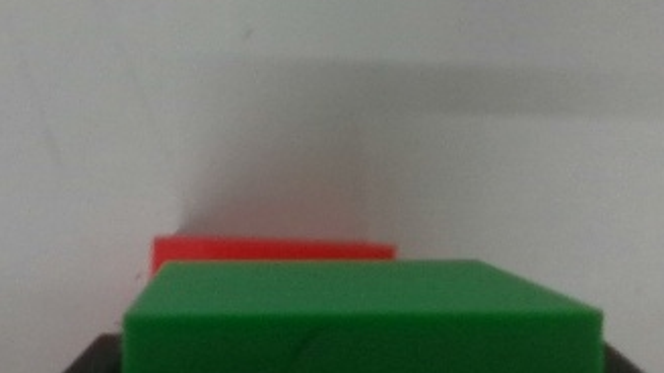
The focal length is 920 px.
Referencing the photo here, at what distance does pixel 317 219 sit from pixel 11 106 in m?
0.083

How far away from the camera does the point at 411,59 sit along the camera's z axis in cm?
24.1

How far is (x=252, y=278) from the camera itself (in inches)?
6.39

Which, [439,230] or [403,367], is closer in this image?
[403,367]

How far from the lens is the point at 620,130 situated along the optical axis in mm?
246

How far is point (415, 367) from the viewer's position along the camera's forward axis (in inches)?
4.01

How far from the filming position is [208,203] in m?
0.235

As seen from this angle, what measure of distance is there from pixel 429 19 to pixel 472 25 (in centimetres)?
1.1

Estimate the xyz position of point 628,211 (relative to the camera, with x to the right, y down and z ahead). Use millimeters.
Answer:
(78, 7, 245)

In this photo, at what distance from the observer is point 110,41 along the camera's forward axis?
0.764ft

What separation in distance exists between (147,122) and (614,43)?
12.4 cm

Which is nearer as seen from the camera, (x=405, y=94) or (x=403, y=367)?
(x=403, y=367)

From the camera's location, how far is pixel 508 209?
0.242 meters

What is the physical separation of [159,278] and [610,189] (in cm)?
12.9

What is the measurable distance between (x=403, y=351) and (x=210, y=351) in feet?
0.069

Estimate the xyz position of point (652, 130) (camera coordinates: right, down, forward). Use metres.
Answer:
(0.084, -0.015, 0.247)

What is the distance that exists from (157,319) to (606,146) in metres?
0.174

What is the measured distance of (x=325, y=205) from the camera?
0.238 metres

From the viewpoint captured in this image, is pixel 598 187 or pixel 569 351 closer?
pixel 569 351

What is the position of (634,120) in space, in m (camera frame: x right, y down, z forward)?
(0.079, -0.017, 0.246)

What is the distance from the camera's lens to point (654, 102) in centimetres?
24.7
